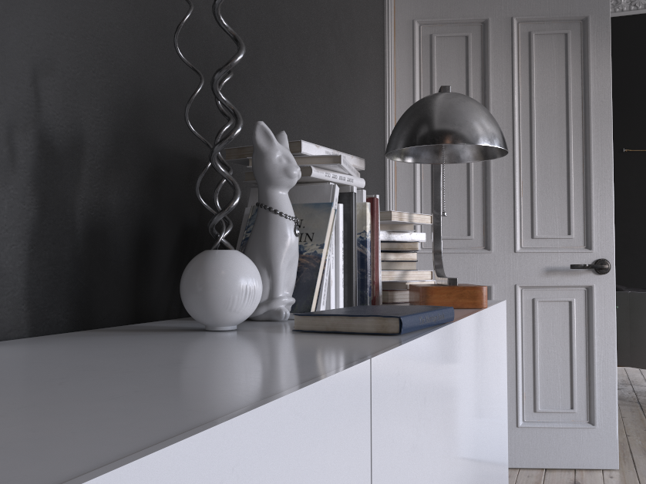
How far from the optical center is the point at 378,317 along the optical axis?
1049mm

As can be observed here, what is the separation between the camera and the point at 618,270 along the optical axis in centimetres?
672

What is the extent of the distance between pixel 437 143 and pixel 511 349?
1.93m

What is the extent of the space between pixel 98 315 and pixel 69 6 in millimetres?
578

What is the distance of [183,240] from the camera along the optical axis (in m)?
1.62

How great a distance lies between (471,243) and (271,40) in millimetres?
1692

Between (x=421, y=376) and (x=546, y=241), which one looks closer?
(x=421, y=376)

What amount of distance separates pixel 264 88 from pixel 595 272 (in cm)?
206

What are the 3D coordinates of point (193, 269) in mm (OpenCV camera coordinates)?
(-208, 44, 1113)

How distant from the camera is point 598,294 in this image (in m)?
3.29

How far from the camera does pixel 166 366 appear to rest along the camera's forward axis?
73 cm

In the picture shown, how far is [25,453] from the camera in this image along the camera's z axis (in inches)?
15.3

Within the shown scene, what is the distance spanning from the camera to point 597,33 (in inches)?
131

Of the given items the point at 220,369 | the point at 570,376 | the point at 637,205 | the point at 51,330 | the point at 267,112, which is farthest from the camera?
the point at 637,205

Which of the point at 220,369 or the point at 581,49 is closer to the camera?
the point at 220,369

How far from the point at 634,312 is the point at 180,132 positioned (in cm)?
425

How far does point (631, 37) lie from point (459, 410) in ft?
21.6

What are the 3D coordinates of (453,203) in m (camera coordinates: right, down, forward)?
(0.66, -0.20, 3.40)

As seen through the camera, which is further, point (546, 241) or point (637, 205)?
point (637, 205)

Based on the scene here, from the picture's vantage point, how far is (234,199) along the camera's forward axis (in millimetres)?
1121

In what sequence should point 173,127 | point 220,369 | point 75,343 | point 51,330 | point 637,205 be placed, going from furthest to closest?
point 637,205, point 173,127, point 51,330, point 75,343, point 220,369

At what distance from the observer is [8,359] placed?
801mm

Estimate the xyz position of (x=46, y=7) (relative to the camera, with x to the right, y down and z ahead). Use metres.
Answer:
(-0.48, -0.41, 1.22)
